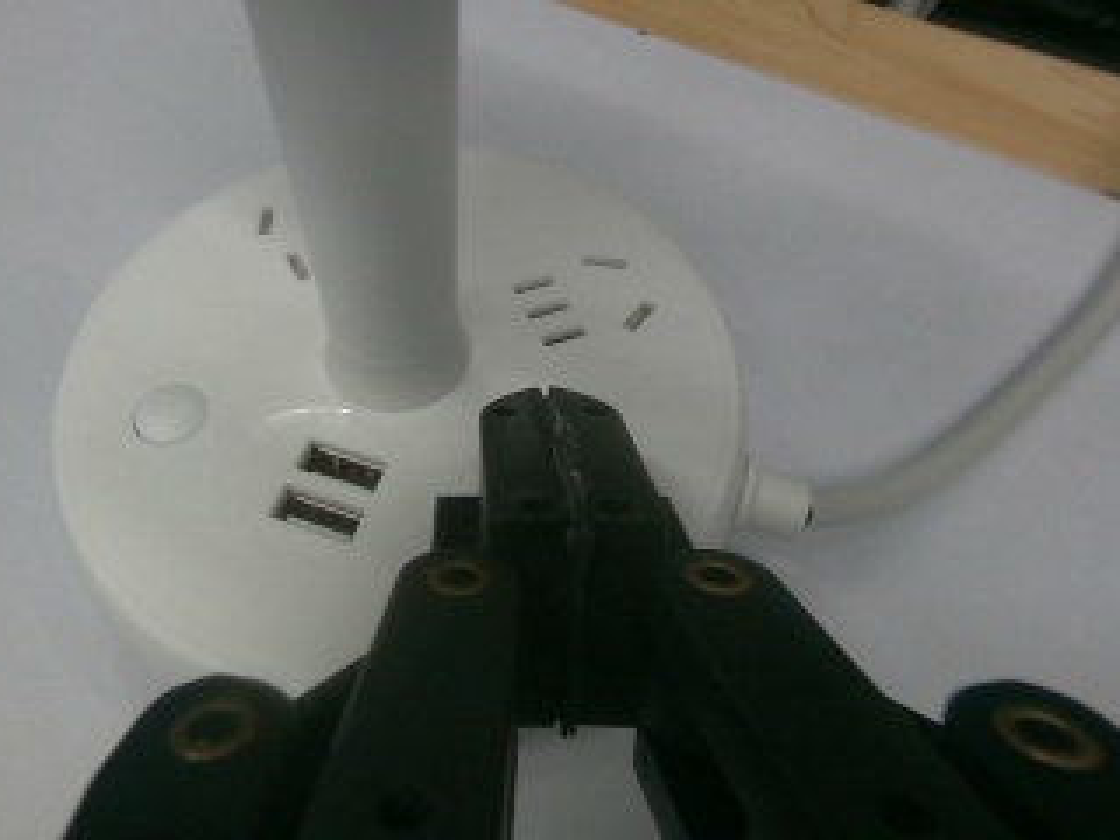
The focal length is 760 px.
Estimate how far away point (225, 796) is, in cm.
5.1
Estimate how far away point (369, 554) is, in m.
0.110
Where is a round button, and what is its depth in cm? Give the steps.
Location: (169, 414)
Edges: (134, 414), (208, 414)
Size in the image = 208 − 134 = 74 px
Physical size ≈ 1.2 cm
Distance = focal length × physical size / size in the image = 760 × 1.2 / 74 = 12.3 cm
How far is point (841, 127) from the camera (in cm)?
21.1
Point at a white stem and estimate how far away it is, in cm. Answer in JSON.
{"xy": [369, 190], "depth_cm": 9.1}
